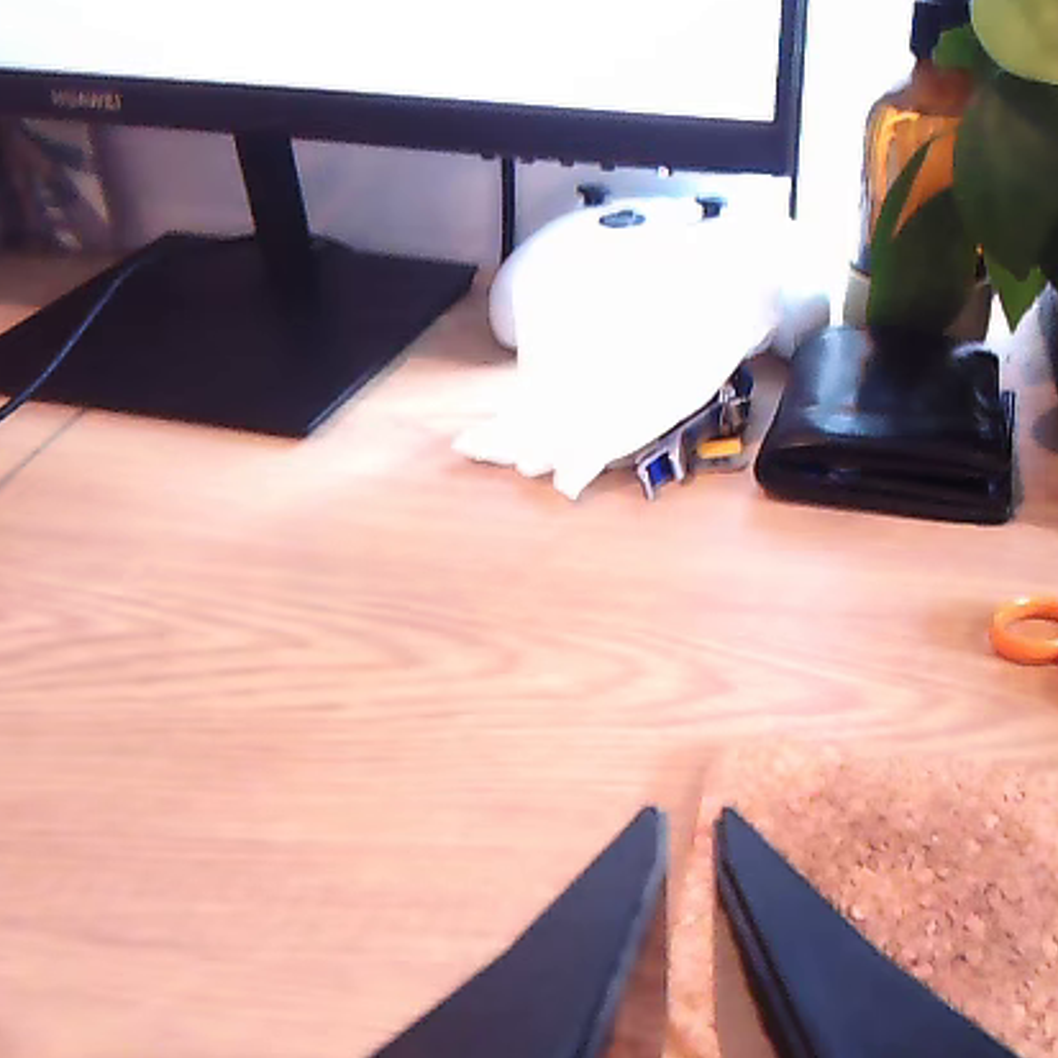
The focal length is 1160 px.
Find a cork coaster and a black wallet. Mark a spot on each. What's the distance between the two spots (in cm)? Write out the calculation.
Cork coaster: pixel (954, 859), depth: about 29.7 cm
Black wallet: pixel (897, 431), depth: about 43.1 cm
Difference in the image plane: about 12.8 cm
Depth difference = 43.1 - 29.7 = 13.4 cm
Total distance = sqrt(difference in the image plane^2 + depth difference^2) = sqrt(12.8^2 + 13.4^2) = 18.5 cm
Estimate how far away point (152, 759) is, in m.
0.331
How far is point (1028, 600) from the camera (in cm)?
37.7
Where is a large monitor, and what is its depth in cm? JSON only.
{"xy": [254, 334], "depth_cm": 54.5}
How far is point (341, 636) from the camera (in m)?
0.375
